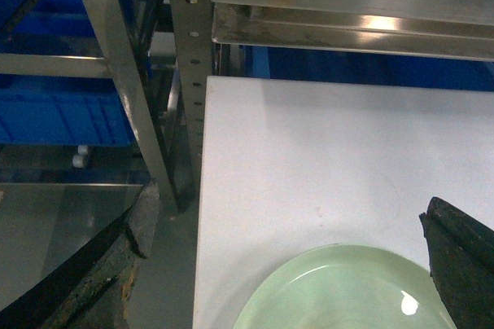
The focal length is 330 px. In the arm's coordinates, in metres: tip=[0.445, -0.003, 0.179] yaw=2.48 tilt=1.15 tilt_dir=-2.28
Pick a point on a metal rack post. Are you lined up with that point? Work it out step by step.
Metal rack post: at (186, 60)
Where the gripper would land, going straight down: (255, 295)
Offset right in the picture ≈ -0.083 m
Offset up in the picture ≈ 0.314 m
Picture right, in the arm's axes = (cos(yaw), sin(yaw)) = (cos(2.48), sin(2.48)) = (-0.789, 0.614)
Picture up, in the arm's axes = (-sin(yaw), cos(yaw)) = (-0.614, -0.789)
Move = offset right × picture right + offset up × picture up = -0.083 × (-0.789, 0.614) + 0.314 × (-0.614, -0.789) = (-0.127, -0.299) m
Target = tip + move = (0.445, -0.003) + (-0.127, -0.299) = (0.318, -0.302) m
Length of the move = √((-0.127)² + (-0.299)²) = 0.325 m
Lined up (within 0.02 m)? 0.325 ≥ 0.02, so no
